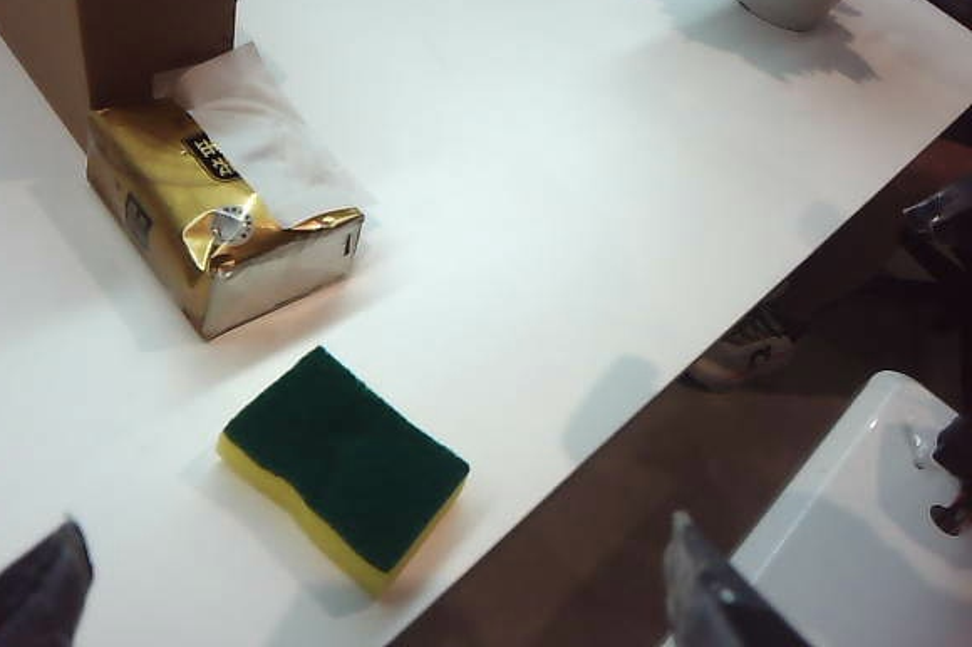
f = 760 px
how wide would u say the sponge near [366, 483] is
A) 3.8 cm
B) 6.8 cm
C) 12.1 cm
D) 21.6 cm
B)
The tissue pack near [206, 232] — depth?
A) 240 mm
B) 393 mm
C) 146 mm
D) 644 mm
B)
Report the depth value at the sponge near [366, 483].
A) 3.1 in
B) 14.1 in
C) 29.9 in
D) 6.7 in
B)
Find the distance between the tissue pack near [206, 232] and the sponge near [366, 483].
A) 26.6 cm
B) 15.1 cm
B)
